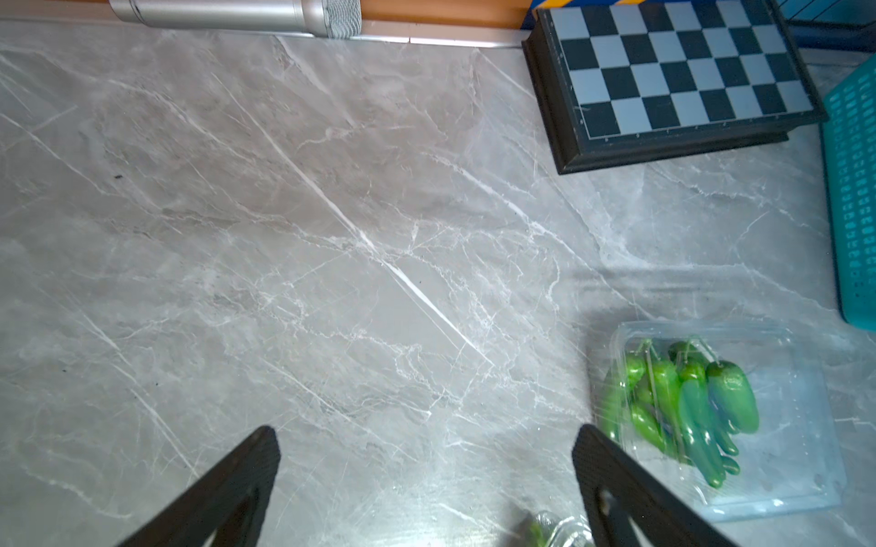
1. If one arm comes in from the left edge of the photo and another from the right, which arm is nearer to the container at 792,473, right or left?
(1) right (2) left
(1)
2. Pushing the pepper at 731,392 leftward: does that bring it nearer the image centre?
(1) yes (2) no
(1)
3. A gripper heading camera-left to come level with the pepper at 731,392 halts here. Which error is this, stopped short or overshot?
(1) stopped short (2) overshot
(2)
